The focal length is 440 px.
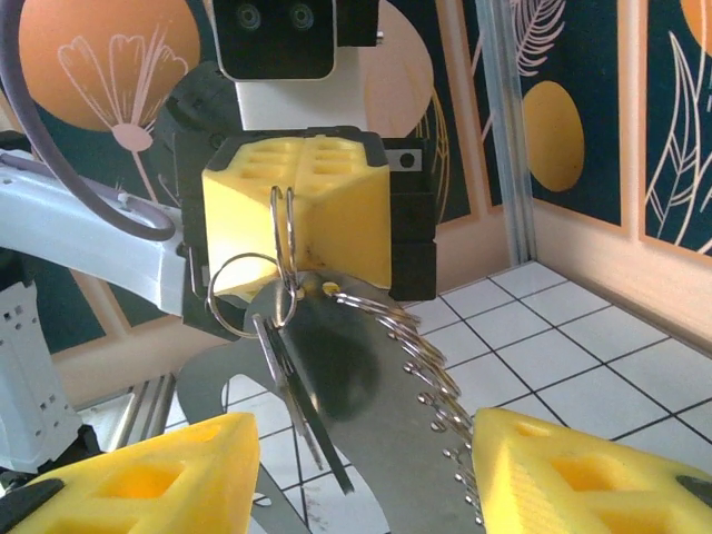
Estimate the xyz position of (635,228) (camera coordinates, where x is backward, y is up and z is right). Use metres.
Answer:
(-0.597, 0.059, 0.384)

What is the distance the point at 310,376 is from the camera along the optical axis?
99 millimetres

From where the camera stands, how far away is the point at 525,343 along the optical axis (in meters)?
0.630

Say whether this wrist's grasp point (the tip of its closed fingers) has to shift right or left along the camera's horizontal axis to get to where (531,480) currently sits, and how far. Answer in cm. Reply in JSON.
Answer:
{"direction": "right", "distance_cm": 2.4}

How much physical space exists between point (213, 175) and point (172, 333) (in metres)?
0.751

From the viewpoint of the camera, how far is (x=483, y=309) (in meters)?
0.735

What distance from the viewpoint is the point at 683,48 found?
0.454 m

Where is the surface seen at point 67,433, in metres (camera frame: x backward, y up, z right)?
(-0.462, -0.172, -0.306)

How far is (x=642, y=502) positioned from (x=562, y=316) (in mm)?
663

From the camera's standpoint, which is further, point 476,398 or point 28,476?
point 476,398

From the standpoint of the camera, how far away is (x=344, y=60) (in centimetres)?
16.6

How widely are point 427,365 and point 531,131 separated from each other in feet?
2.524

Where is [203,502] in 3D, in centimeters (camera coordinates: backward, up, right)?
(-6.4, -3.4, -2.2)

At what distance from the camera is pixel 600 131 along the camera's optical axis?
23.71 inches

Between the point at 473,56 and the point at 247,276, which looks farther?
the point at 473,56

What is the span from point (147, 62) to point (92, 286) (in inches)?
14.59

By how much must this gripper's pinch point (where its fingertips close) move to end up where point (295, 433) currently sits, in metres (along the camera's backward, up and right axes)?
(-0.495, -0.182, -0.083)

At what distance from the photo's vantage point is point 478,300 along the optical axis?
0.765 m

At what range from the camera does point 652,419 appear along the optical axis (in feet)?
1.515

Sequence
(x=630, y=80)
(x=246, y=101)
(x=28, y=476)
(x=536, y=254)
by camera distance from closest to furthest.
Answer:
1. (x=246, y=101)
2. (x=28, y=476)
3. (x=630, y=80)
4. (x=536, y=254)

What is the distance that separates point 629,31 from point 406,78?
0.328m

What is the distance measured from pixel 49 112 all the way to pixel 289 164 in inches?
27.63

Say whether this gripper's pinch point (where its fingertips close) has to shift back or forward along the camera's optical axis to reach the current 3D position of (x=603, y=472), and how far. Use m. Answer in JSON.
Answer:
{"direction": "back", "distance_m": 0.023}

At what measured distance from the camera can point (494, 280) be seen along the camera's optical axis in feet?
2.652

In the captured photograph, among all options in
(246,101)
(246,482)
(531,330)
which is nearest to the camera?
(246,482)

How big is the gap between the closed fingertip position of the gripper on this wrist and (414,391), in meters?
0.014

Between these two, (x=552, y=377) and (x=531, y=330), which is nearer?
(x=552, y=377)
